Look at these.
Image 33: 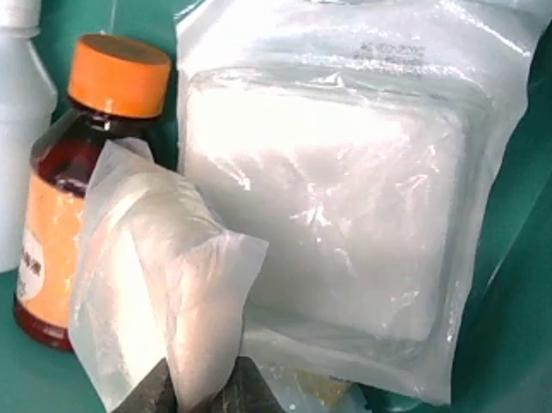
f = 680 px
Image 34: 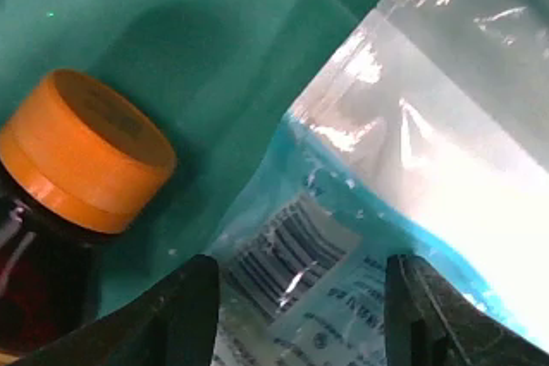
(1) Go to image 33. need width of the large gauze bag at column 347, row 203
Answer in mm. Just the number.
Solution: 78
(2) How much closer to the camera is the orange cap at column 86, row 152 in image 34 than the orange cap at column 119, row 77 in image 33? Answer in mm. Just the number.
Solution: 76
